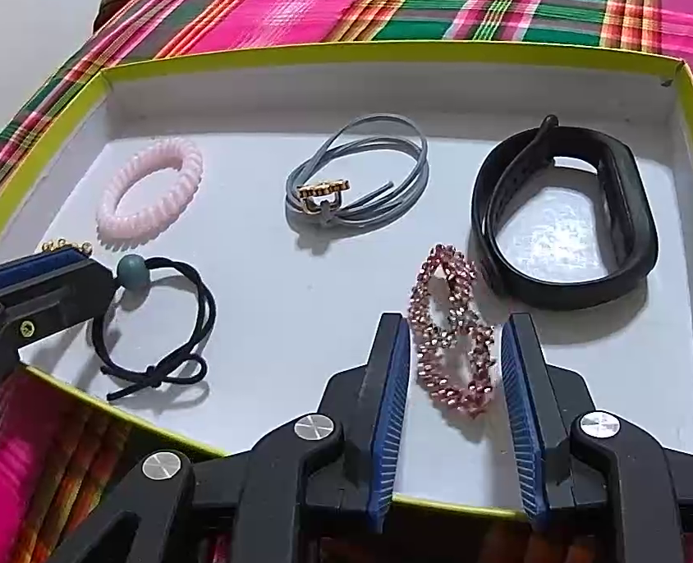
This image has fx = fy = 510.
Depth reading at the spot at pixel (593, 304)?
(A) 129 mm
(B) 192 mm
(A)
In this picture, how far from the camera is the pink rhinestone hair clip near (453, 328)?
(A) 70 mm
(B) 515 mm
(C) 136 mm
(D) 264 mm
(C)
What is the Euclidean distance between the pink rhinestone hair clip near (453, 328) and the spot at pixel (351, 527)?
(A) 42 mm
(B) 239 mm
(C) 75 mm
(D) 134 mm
(C)
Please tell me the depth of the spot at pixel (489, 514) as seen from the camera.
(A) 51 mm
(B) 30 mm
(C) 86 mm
(C)
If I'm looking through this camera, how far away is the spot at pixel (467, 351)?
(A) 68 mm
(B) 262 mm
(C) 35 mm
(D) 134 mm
(D)
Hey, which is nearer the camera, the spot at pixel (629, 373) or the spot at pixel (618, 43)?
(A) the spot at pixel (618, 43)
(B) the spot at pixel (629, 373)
(B)
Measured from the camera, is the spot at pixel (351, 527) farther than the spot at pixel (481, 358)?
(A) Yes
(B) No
(B)
